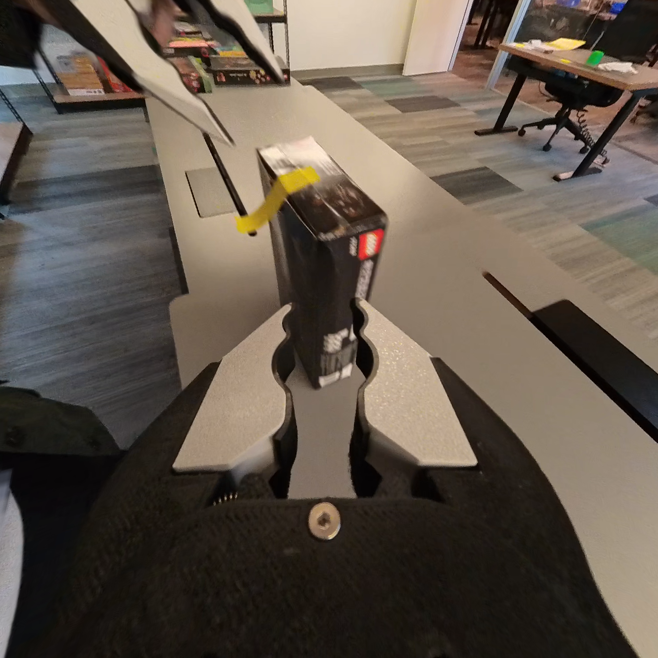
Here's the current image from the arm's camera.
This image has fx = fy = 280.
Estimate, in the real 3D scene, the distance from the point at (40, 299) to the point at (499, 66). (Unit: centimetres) 569.1 cm
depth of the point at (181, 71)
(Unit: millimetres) 1282 mm
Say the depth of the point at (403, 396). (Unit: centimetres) 8.1 cm
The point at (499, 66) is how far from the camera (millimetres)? 3808 mm
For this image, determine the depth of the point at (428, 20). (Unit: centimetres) 376.6 cm
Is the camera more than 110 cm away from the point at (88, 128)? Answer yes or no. Yes
